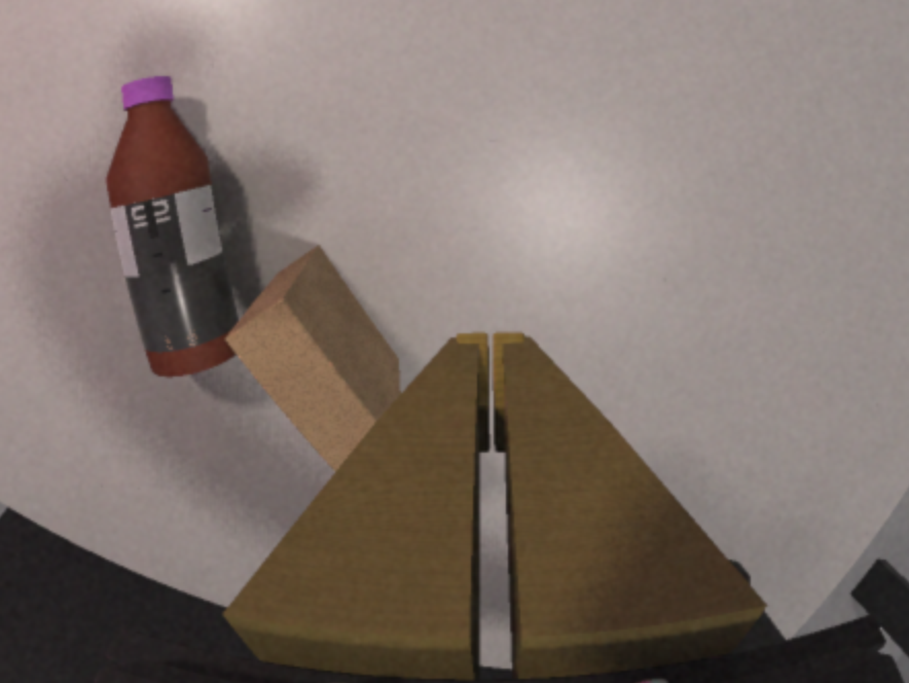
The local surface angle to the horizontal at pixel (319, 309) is 90°.
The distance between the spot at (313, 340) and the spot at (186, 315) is 97mm.
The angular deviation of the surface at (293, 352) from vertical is 90°.
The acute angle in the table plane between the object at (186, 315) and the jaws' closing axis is 85°.
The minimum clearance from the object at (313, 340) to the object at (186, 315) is 23mm.
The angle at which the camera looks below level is 68°.
